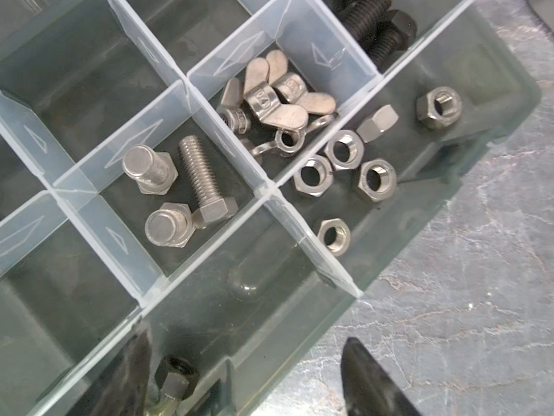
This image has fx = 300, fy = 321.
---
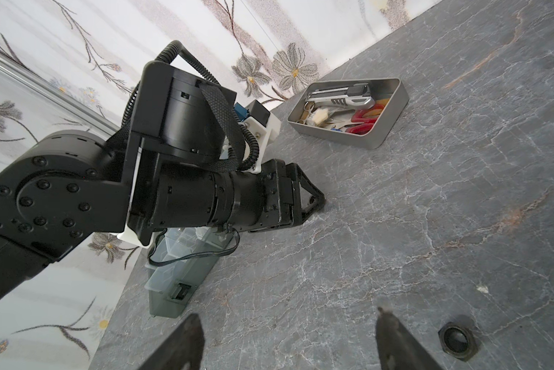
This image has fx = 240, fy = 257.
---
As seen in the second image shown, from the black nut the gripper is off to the left.
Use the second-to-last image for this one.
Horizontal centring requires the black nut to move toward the right.
